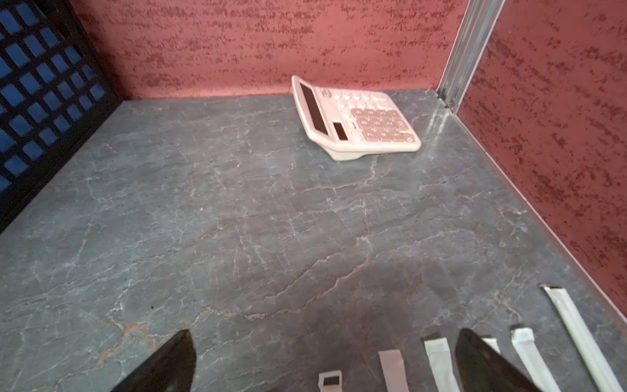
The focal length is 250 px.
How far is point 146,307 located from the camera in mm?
191

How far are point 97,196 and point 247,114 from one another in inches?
7.25

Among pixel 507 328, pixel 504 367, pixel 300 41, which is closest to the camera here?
pixel 504 367

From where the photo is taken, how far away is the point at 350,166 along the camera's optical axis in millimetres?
290

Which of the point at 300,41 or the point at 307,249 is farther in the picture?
the point at 300,41

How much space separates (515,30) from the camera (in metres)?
0.32

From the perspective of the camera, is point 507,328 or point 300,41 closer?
point 507,328

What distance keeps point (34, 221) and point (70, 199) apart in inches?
1.16

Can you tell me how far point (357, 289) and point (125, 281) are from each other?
7.07 inches

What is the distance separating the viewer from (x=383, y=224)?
0.783 feet

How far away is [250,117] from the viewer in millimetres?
348

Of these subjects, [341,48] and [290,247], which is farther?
[341,48]

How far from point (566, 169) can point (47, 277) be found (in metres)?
0.51

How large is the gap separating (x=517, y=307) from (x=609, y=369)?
58 mm

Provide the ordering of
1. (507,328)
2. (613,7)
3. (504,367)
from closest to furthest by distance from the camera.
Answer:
(504,367)
(507,328)
(613,7)

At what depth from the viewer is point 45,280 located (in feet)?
0.67

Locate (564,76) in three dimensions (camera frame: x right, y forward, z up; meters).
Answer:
(0.279, 0.270, 0.123)

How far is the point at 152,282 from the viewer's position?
203 millimetres

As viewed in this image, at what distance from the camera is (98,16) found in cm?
32.7

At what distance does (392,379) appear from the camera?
15.9cm

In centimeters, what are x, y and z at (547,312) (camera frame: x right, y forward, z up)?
(18.2, 18.6, -8.4)

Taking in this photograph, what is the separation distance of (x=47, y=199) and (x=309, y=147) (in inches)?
10.25

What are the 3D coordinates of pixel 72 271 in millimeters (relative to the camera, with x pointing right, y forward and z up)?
(-189, 209, -56)
